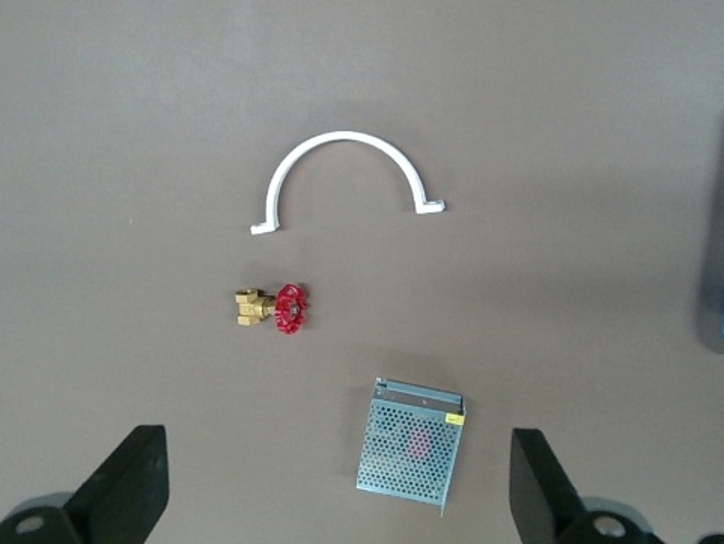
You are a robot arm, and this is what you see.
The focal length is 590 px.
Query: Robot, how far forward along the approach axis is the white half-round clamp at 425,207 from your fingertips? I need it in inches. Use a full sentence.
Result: Counting only the direction the gripper points, the white half-round clamp at 425,207 is ahead of the jaw tips by 17 inches.
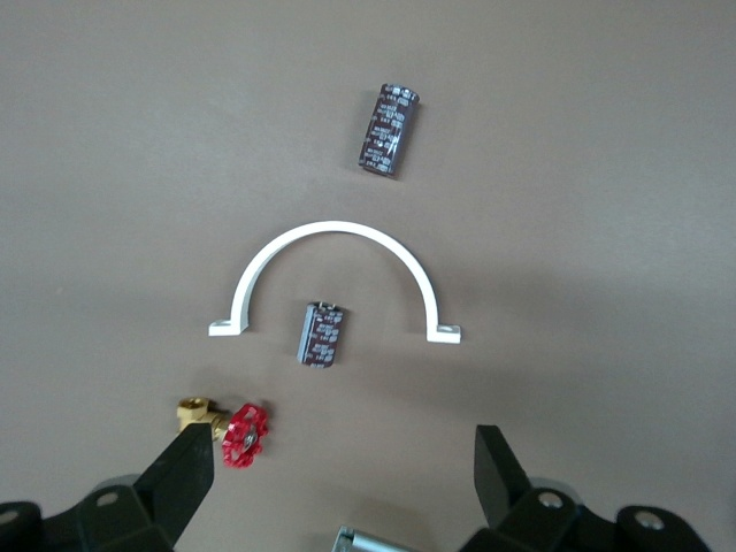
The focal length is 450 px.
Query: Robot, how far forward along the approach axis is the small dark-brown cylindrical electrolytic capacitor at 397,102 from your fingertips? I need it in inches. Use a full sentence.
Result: Counting only the direction the gripper points, the small dark-brown cylindrical electrolytic capacitor at 397,102 is ahead of the jaw tips by 7 inches.
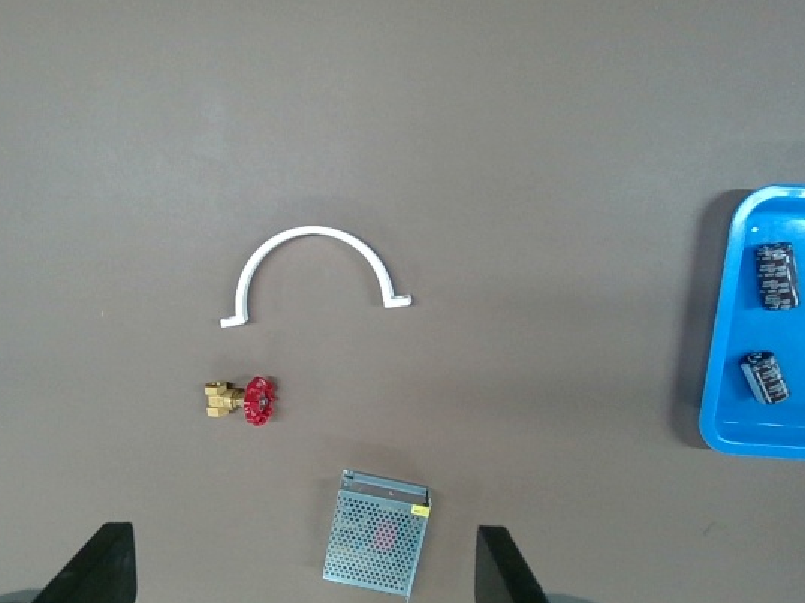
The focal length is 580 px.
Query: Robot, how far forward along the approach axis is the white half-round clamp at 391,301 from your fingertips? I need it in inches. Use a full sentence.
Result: Counting only the direction the gripper points, the white half-round clamp at 391,301 is ahead of the jaw tips by 17 inches.
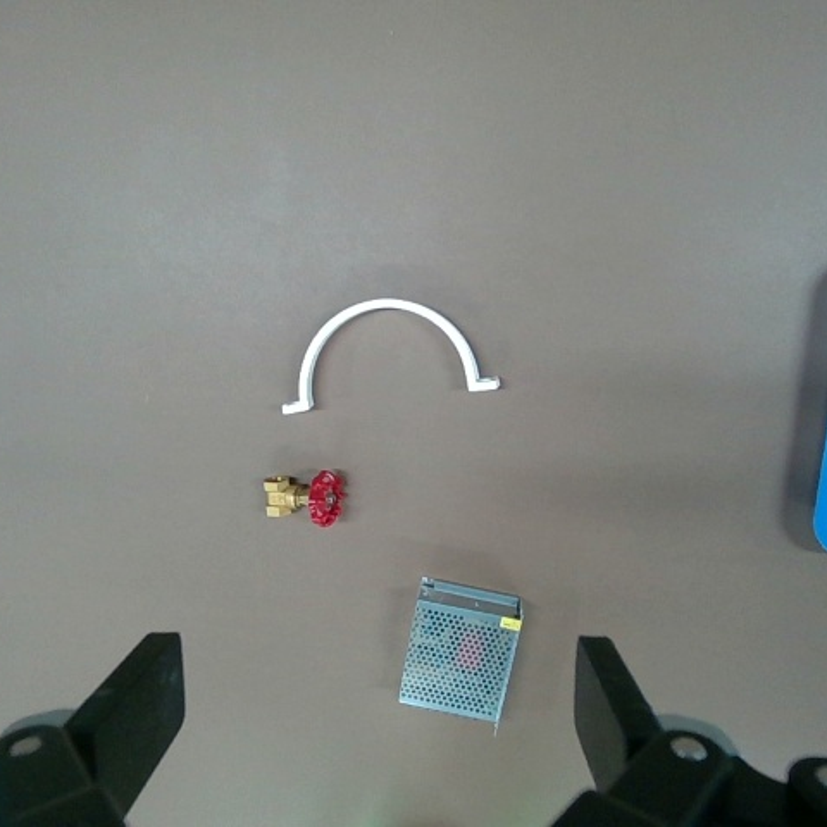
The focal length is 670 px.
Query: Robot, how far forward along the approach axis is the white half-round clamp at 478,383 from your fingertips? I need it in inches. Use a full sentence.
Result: Counting only the direction the gripper points, the white half-round clamp at 478,383 is ahead of the jaw tips by 17 inches.
